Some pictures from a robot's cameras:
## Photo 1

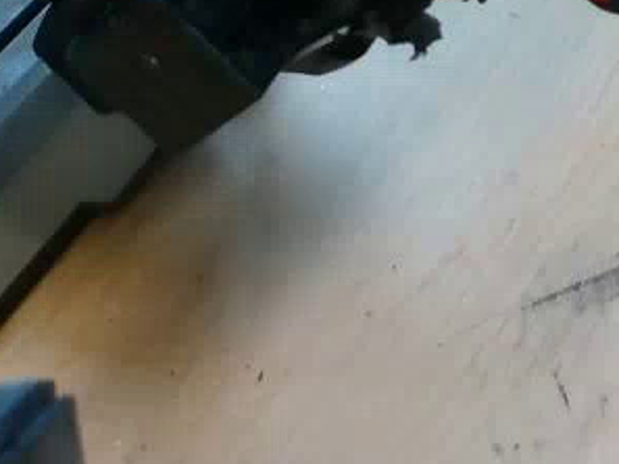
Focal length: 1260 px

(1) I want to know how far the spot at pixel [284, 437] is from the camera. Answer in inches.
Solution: 13.6
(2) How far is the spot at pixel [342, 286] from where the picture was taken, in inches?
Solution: 14.9
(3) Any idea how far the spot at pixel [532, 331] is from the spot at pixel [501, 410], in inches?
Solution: 1.2
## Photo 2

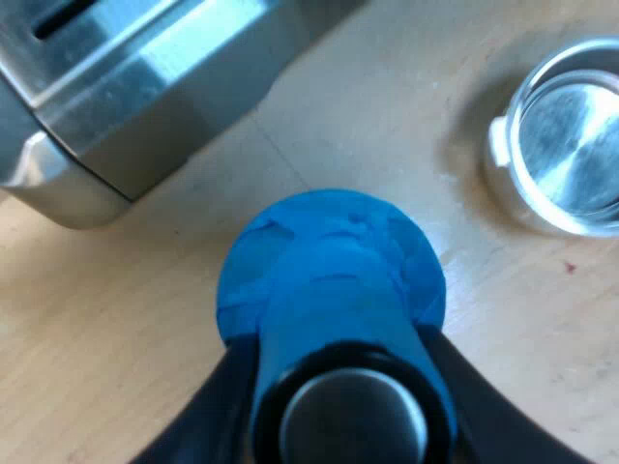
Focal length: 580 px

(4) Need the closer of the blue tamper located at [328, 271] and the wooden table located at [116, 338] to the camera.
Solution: blue tamper
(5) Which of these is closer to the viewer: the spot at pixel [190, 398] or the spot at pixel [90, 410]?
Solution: spot at pixel [190, 398]
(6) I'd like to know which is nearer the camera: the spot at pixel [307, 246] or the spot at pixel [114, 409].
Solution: spot at pixel [307, 246]
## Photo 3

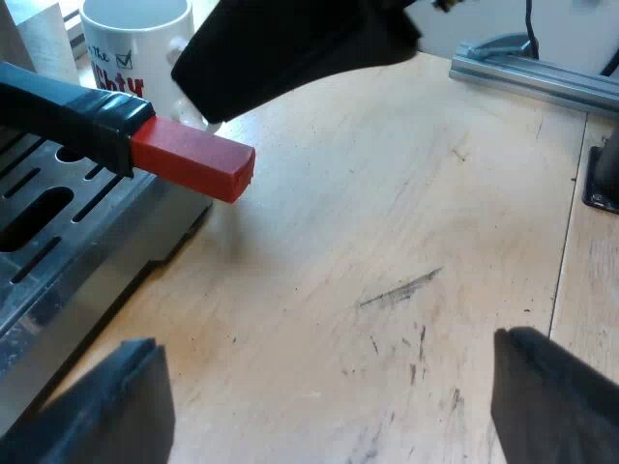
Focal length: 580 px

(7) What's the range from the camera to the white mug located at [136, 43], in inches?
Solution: 16.4
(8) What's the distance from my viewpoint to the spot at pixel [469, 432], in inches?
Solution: 12.7
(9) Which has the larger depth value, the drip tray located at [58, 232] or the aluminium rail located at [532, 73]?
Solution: aluminium rail
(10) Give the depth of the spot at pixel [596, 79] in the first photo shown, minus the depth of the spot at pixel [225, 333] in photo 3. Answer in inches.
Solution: 3.3
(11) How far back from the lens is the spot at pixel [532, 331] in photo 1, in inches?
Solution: 14.5
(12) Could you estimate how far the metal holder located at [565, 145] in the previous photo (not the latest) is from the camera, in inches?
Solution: 7.8
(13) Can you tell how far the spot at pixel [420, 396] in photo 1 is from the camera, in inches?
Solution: 13.9
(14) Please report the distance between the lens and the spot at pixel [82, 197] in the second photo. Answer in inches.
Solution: 6.8
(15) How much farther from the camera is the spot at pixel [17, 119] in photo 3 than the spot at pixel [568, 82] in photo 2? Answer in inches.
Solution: 2.0
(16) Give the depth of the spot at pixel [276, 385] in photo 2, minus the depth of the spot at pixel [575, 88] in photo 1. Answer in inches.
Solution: -14.3
